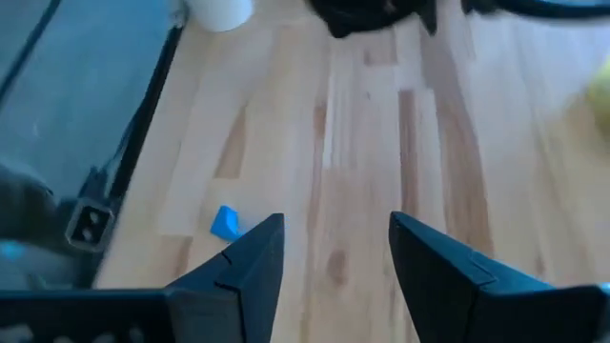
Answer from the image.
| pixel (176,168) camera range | 369 mm |
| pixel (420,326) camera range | 83 mm |
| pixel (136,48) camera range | 458 mm |
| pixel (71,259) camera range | 331 mm |
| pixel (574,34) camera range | 400 mm |
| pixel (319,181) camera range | 348 mm |
